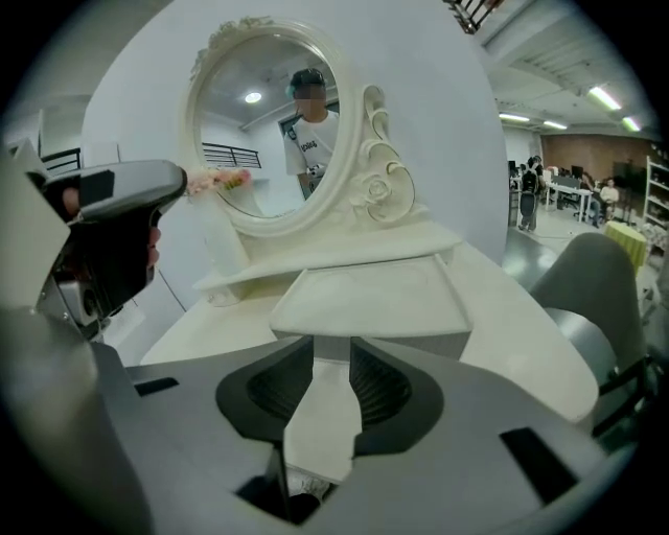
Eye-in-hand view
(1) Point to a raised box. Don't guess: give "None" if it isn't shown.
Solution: [367, 298]
